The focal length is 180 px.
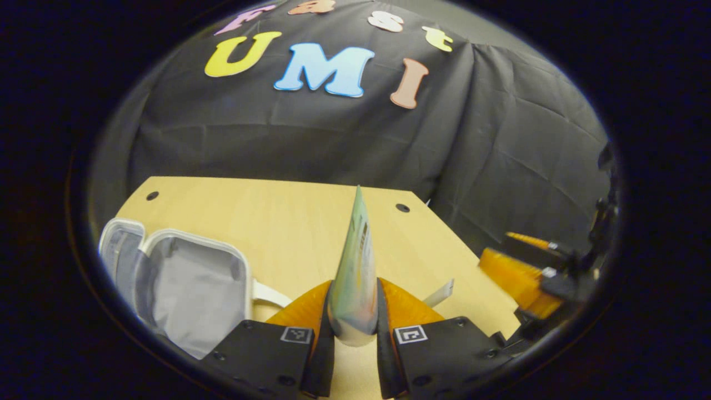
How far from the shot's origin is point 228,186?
0.497 metres

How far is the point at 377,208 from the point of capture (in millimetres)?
618

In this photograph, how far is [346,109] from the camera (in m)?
0.738

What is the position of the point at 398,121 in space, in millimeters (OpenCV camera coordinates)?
(221, -477, 799)

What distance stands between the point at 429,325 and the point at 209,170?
3.326 ft

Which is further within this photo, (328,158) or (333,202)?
(328,158)

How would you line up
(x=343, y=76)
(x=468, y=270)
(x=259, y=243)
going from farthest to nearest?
(x=343, y=76)
(x=468, y=270)
(x=259, y=243)

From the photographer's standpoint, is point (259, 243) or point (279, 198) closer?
point (259, 243)

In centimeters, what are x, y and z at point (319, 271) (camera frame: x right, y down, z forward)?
(-7.2, 15.3, 32.6)

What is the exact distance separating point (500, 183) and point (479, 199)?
0.150 m

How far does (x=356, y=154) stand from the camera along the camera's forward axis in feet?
2.855

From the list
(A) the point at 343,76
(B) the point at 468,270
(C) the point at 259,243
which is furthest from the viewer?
(A) the point at 343,76

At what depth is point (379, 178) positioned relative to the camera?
0.925 metres

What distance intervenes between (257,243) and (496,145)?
104.3 centimetres

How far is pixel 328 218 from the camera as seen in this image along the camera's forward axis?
49.6 centimetres

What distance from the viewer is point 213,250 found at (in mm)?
240

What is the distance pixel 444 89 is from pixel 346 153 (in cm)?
68.2

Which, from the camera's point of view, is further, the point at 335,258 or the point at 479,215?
the point at 479,215

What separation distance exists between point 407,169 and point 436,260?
586mm

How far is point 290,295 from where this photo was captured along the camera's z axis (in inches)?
10.16

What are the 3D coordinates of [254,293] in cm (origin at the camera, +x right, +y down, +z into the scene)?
(-16.7, 16.9, 22.5)

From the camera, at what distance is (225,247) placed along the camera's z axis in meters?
0.244

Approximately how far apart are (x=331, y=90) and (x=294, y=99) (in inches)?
7.00
